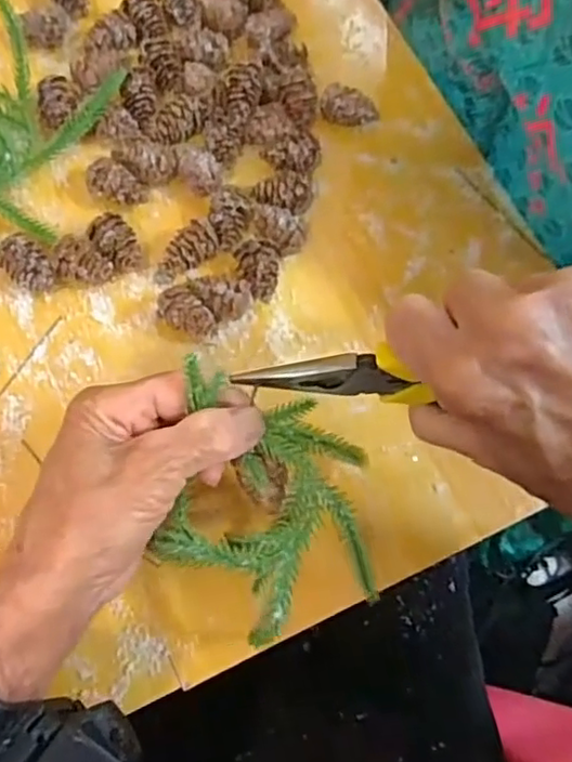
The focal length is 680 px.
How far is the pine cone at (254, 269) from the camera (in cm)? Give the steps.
Edge pixels: (256, 238), (256, 300)
Actual span ≈ 3.5 cm
Span in pixels = 300 − 238 = 62 px
Depth = focal length × actual span / span in pixels = 680 × 3.5 / 62 = 38.4 cm
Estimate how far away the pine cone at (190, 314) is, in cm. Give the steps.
Edge pixels: (165, 289), (208, 337)
Actual span ≈ 3.5 cm
Span in pixels = √((208 − 165)² + (337 − 289)²) = 64 px
Depth = focal length × actual span / span in pixels = 680 × 3.5 / 64 = 37.2 cm
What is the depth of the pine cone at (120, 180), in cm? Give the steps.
Edge pixels: (89, 165), (145, 200)
Actual span ≈ 3.7 cm
Span in pixels = √((145 − 89)² + (200 − 165)²) = 66 px
Depth = focal length × actual span / span in pixels = 680 × 3.7 / 66 = 38.1 cm
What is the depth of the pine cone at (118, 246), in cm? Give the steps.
Edge pixels: (95, 218), (139, 266)
Actual span ≈ 3.6 cm
Span in pixels = √((139 − 95)² + (266 − 218)²) = 65 px
Depth = focal length × actual span / span in pixels = 680 × 3.6 / 65 = 37.7 cm
